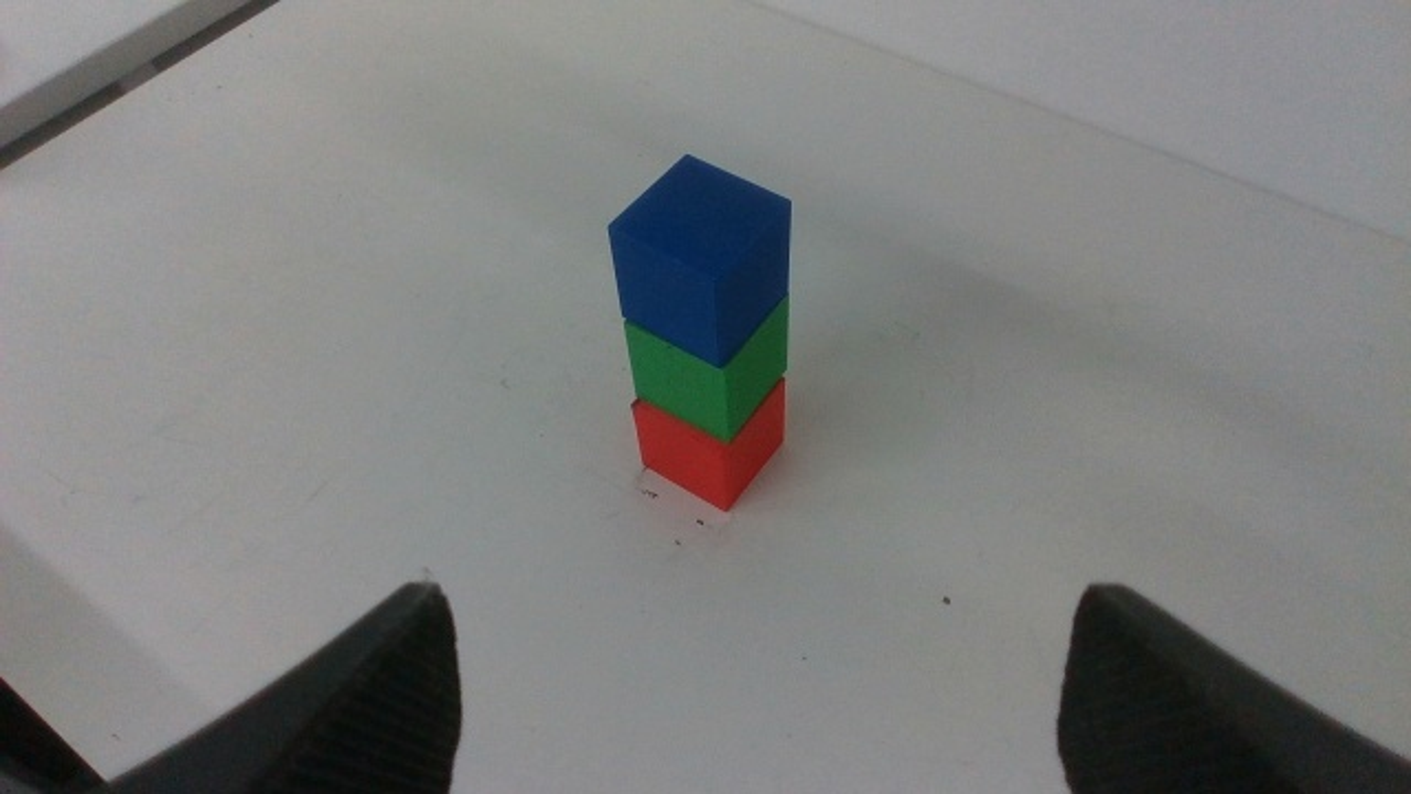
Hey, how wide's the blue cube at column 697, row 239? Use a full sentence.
The blue cube at column 697, row 239 has a width of 7.4 cm.
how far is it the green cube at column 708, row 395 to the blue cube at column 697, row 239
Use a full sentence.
As the crow flies, the green cube at column 708, row 395 to the blue cube at column 697, row 239 is 7.3 cm.
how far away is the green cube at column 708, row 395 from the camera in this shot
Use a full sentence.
Relative to the camera, the green cube at column 708, row 395 sits at a depth of 40.8 cm.
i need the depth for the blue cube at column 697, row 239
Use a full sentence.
The blue cube at column 697, row 239 appears at a camera distance of 36.2 cm.
